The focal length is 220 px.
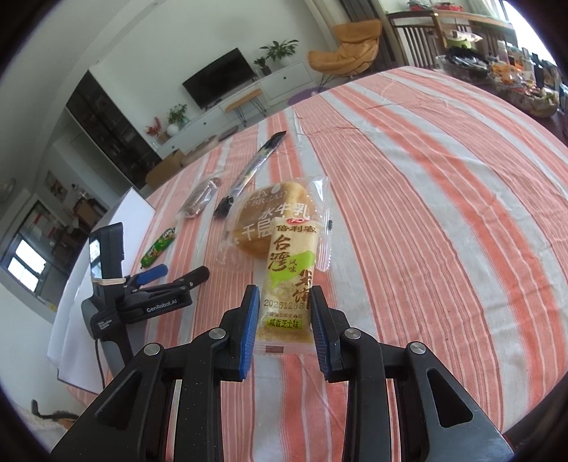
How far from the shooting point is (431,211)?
0.551 ft

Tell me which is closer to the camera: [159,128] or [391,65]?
[391,65]

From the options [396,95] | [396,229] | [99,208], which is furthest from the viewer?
[99,208]

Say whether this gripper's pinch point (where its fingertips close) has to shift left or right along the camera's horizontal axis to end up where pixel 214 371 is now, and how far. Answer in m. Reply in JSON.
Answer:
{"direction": "left", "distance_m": 0.023}

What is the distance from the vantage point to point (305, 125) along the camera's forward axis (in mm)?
402

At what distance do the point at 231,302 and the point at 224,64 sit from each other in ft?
9.662

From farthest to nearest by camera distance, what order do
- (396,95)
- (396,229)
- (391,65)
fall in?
(391,65) → (396,95) → (396,229)

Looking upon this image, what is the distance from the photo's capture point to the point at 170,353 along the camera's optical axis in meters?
0.069

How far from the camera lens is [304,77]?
2153 mm

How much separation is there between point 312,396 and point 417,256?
0.446 feet

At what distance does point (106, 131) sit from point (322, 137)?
3664 millimetres

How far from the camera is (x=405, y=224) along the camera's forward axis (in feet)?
0.577

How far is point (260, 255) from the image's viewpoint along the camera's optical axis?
0.727 ft

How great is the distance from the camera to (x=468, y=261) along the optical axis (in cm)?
12.5

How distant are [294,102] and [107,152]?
300.3cm

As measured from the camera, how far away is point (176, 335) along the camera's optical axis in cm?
22.5

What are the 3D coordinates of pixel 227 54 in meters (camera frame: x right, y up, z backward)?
(-0.661, 2.221, -1.969)

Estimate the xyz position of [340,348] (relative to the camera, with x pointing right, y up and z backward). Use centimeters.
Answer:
(2.2, -4.2, -7.2)

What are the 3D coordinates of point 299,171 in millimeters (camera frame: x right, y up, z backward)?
(27, 90, -305)

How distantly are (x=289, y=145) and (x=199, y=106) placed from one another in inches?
111.91

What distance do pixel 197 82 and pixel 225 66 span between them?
0.424 m

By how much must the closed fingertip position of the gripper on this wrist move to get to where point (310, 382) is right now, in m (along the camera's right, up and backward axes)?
(0.021, -0.073, -0.006)

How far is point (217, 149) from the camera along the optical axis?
57.2 centimetres

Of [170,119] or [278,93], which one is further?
[170,119]

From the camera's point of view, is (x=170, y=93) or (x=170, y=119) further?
(x=170, y=119)

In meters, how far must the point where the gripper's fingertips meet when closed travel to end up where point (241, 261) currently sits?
0.130

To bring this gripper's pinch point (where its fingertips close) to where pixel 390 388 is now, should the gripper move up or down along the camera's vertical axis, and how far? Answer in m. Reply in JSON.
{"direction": "down", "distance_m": 0.063}
